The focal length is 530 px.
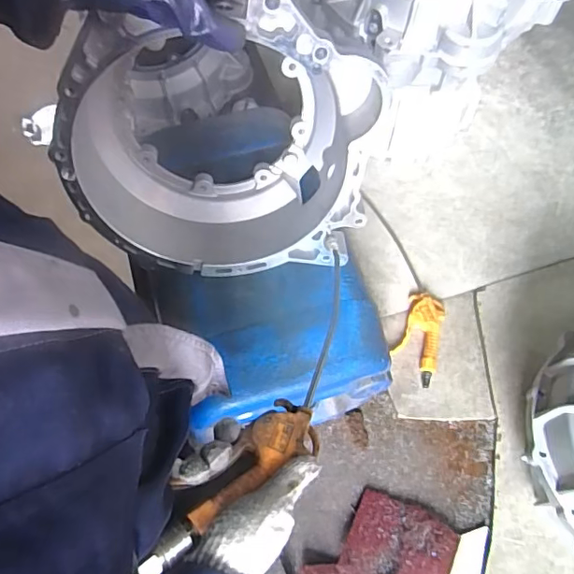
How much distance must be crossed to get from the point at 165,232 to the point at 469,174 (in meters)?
0.64

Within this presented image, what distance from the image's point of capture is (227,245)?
2.316 ft

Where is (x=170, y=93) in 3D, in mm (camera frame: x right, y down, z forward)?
(-223, -370, 1029)

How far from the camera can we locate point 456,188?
1.03 metres

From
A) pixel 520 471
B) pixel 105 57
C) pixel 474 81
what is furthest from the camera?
pixel 474 81

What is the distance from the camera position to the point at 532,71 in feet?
3.72

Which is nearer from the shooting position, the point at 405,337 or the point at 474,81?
the point at 405,337

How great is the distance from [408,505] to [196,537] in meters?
0.53

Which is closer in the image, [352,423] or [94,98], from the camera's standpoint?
[94,98]

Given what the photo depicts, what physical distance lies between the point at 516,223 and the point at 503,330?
21.2cm

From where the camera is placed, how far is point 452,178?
3.417 feet

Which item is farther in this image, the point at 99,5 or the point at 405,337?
the point at 405,337

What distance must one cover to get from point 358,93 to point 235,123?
0.32 meters

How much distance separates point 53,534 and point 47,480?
1.8 cm

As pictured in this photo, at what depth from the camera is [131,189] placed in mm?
672

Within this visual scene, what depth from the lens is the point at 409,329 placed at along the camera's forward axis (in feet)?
2.93

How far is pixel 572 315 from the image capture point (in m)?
0.93

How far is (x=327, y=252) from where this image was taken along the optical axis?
0.68m

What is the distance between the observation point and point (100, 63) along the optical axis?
0.48m

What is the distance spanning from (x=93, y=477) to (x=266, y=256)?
1.603 feet

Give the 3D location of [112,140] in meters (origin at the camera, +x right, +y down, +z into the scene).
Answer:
(-0.206, -0.172, 0.629)

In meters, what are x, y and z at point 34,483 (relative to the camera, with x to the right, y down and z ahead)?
(-0.087, 0.068, 0.176)

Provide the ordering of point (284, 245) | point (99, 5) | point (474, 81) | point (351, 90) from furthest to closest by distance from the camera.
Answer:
point (474, 81)
point (284, 245)
point (351, 90)
point (99, 5)
